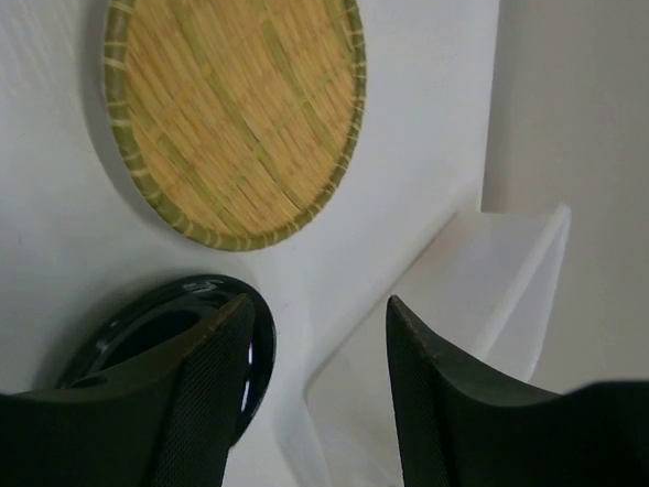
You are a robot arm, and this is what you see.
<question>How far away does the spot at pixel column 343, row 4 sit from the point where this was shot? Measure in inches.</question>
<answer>About 10.3 inches.</answer>
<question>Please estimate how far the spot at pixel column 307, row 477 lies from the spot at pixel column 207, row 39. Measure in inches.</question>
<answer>Straight line: 16.2 inches.</answer>
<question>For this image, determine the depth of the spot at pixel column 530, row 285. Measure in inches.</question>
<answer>Somewhere near 22.8 inches.</answer>
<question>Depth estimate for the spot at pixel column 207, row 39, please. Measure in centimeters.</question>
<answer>Around 21.1 centimeters.</answer>
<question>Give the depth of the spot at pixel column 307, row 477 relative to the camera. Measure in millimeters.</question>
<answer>I'd say 439 millimeters.</answer>
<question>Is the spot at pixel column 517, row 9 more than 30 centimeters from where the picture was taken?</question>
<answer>Yes.</answer>
